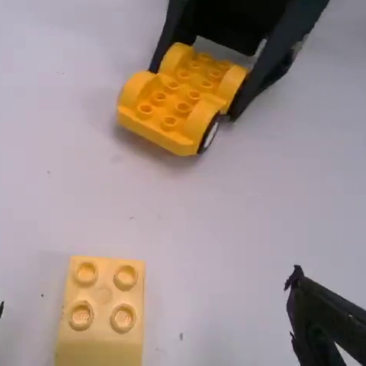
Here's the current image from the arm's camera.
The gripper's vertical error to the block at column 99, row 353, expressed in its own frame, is 2.9 centimeters down.
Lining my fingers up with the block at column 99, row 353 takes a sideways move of 1.6 centimeters to the left.
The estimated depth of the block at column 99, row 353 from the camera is 10.7 centimeters.
